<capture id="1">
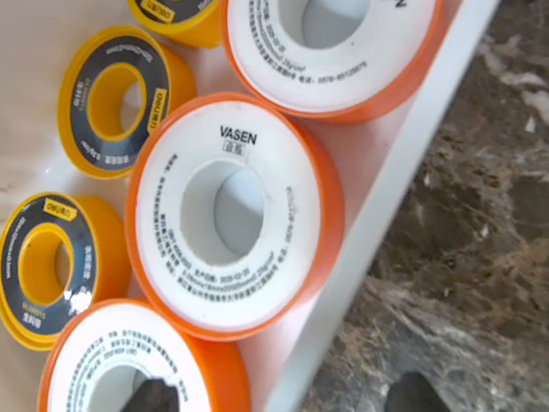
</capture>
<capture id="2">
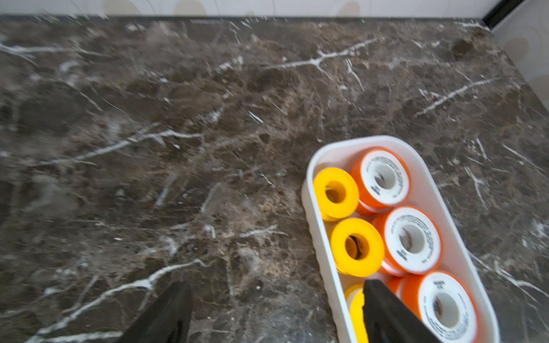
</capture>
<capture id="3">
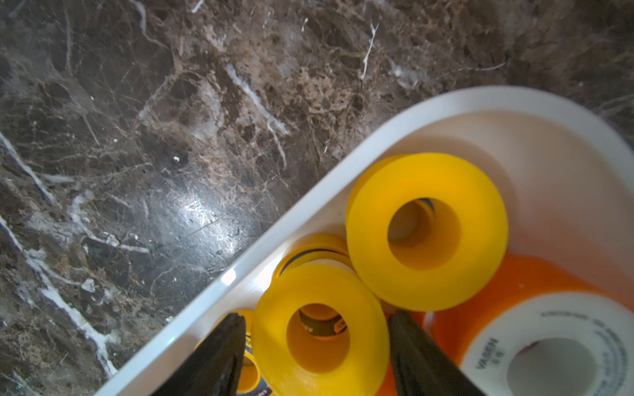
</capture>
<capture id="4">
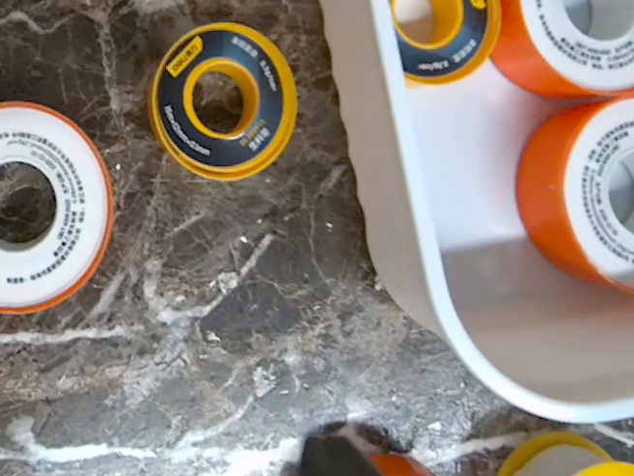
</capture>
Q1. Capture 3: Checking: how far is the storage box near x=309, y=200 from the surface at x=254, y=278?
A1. 3.7 inches

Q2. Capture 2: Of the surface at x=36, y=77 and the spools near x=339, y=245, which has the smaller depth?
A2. The spools near x=339, y=245

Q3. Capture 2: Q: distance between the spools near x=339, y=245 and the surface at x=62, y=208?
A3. 12.4 inches

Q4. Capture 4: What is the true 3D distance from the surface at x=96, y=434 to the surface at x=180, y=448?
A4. 1.3 inches

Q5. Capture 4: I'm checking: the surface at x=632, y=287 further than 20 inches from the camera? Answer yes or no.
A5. No

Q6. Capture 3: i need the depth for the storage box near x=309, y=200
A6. 2.6 inches

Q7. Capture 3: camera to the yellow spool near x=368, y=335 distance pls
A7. 3.6 inches

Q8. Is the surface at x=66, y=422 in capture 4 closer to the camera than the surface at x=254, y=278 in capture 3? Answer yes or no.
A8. No

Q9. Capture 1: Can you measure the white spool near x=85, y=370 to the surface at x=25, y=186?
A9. 3.4 inches

